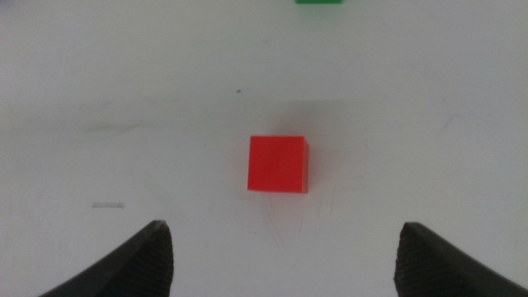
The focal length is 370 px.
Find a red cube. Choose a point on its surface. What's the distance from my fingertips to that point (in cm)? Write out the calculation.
Where the fingertips would meet: at (284, 247), depth ≈ 11.9 cm
Red cube: at (277, 172), depth ≈ 33.1 cm
Forward = object depth - fingertip depth = 33.1 - 11.9 = 21.2 cm
Right of the fingertips ≈ 0.5 cm
Down from the fingertips ≈ -0.9 cm
Total distance = √(forward² + right² + down²) = √(21.2² + 0.5² + (-0.9)²) = 21.2 cm
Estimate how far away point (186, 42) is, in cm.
42.4
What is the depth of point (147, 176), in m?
0.411
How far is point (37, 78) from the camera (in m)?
0.460
